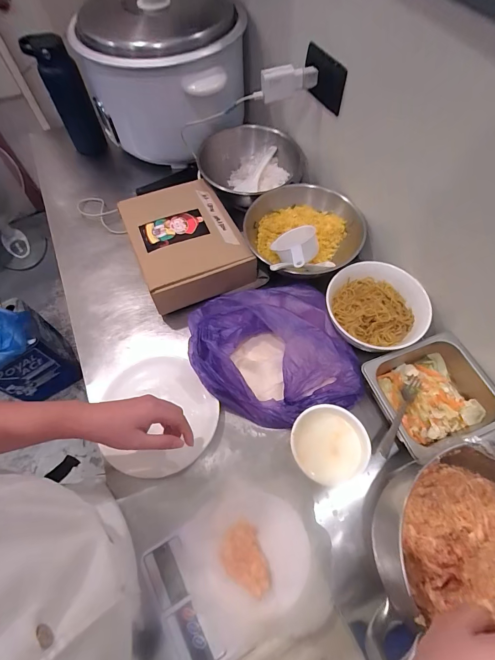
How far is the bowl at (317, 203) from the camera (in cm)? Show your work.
Edge pixels: (242, 230), (367, 230)
Physical size ≈ 25.0 cm
Size in the image = 367 − 242 = 125 px
Focal length ≈ 320 px
Distance from the camera = focal length × physical size ÷ size in the image = 320 × 25.0 ÷ 125 = 64.0 cm
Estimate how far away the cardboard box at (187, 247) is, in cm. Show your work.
Edge pixels: (169, 187), (210, 298)
Physical size ≈ 24.5 cm
Size in the image = √((210 − 169)² + (298 − 187)²) = 118 px
Distance from the camera = focal length × physical size ÷ size in the image = 320 × 24.5 ÷ 118 = 66.4 cm
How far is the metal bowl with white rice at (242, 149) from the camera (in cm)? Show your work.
Edge pixels: (198, 171), (300, 147)
Physical size ≈ 24.0 cm
Size in the image = √((300 − 198)² + (171 − 147)²) = 105 px
Distance from the camera = focal length × physical size ÷ size in the image = 320 × 24.0 ÷ 105 = 73.1 cm
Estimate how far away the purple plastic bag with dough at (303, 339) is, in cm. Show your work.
Edge pixels: (188, 356), (357, 357)
Physical size ≈ 29.3 cm
Size in the image = √((357 − 188)² + (357 − 356)²) = 169 px
Distance from the camera = focal length × physical size ÷ size in the image = 320 × 29.3 ÷ 169 = 55.5 cm
